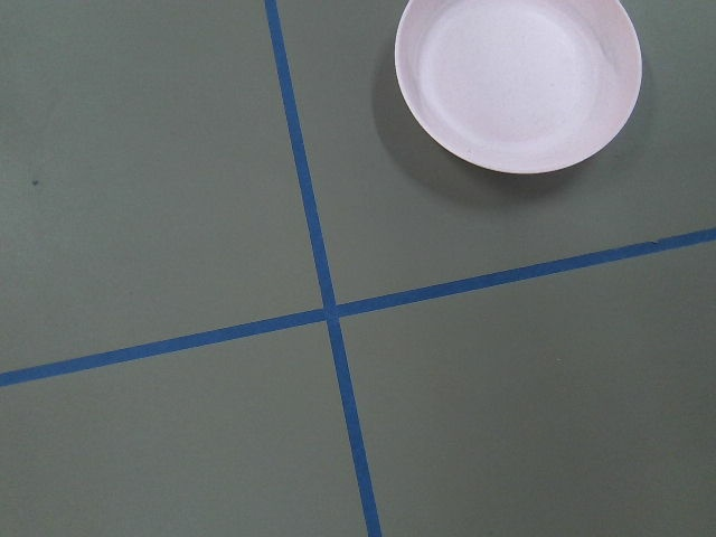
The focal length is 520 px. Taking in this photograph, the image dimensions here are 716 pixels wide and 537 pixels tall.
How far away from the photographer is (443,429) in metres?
0.401

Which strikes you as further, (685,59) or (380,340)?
(685,59)

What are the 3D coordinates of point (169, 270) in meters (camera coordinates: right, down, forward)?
(-0.152, 0.000, 0.418)

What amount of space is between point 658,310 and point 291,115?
0.340 meters

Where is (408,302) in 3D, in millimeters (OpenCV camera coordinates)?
(41, 26, 416)

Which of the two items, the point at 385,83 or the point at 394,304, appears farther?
the point at 385,83

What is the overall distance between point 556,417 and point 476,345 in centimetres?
8.3

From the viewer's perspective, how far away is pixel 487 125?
1.418 feet

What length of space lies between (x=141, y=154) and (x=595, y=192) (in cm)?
37.9

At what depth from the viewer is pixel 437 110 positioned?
432 mm

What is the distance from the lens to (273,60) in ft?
1.465

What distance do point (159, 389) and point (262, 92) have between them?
258 millimetres

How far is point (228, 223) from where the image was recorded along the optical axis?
1.393ft

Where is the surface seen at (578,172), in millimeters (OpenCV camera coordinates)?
(184, -82, 433)

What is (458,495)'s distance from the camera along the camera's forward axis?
0.394 m

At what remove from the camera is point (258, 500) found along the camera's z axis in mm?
392

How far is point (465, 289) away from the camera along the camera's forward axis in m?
0.418

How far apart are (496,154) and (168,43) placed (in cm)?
29.6

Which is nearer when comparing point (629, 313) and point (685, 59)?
point (629, 313)

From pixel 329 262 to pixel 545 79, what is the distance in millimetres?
239

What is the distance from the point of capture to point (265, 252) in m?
0.421
